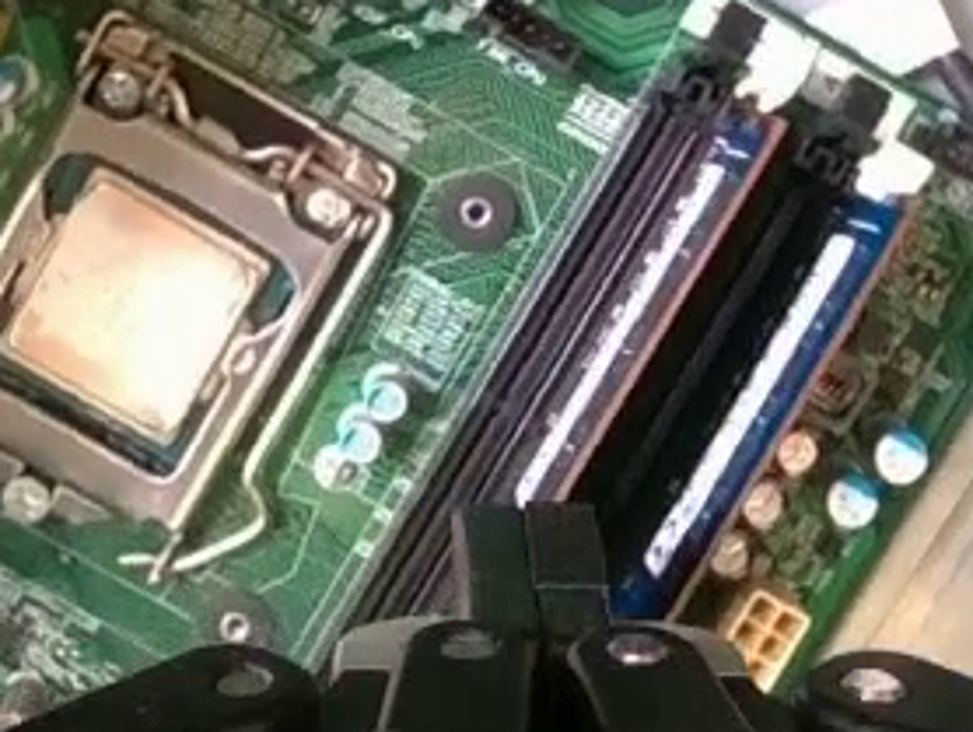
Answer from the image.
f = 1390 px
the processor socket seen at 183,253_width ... 5.0 cm
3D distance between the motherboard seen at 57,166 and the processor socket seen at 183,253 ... 2.3 cm
